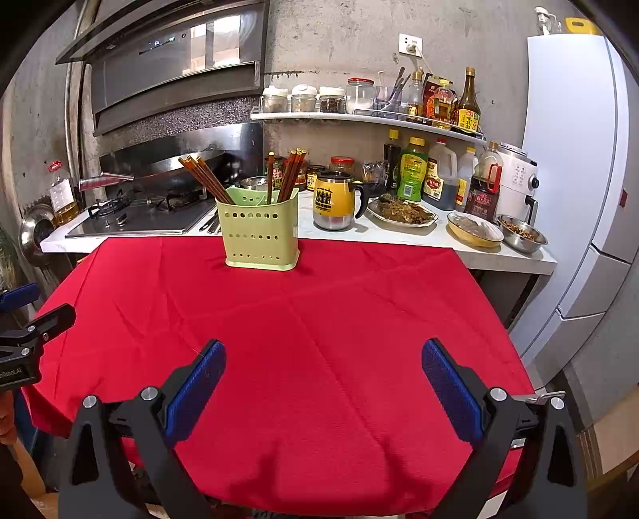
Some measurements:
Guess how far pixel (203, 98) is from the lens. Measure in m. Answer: I'd estimate 0.660 m.
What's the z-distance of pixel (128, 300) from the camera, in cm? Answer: Pixel (128, 300) sits about 35.3 cm away.
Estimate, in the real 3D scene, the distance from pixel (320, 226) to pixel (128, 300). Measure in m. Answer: It comes to 0.468 m.
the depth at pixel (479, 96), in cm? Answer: Close to 62.3 cm.
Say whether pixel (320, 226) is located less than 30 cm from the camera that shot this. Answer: No
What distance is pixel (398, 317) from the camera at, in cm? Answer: It's about 36.3 cm away.
